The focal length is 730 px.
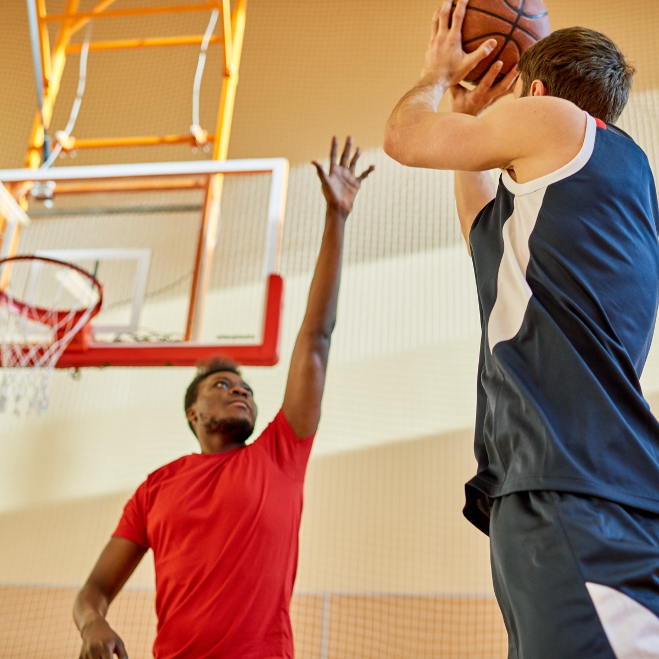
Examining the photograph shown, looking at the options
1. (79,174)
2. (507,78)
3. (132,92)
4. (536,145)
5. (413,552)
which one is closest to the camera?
(536,145)

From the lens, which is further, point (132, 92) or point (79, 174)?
point (132, 92)

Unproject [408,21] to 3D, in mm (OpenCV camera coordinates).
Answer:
(734, -2853, 6746)

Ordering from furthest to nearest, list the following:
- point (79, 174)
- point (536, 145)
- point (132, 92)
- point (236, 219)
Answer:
point (132, 92) → point (236, 219) → point (79, 174) → point (536, 145)

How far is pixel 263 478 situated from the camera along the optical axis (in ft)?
7.77

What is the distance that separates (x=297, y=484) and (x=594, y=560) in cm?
157

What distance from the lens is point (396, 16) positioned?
681 cm

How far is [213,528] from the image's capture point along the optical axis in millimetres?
2262

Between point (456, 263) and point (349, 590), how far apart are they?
8.41 feet

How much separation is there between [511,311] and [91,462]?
489 centimetres

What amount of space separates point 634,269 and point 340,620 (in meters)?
4.00

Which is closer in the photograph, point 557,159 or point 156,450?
point 557,159

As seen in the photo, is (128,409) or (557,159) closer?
(557,159)

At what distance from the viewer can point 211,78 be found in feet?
22.4

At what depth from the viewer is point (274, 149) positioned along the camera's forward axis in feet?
21.3

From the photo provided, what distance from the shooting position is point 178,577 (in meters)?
2.21

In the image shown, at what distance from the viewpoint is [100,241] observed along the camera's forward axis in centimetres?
462

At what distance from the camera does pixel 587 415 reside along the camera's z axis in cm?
107

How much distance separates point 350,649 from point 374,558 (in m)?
0.61

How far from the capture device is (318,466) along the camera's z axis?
5.29 meters

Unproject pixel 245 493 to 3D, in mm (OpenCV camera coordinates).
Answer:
(-266, 520, 2305)

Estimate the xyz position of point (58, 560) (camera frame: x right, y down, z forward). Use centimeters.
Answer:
(-193, 165, 520)

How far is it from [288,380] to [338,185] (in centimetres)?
71
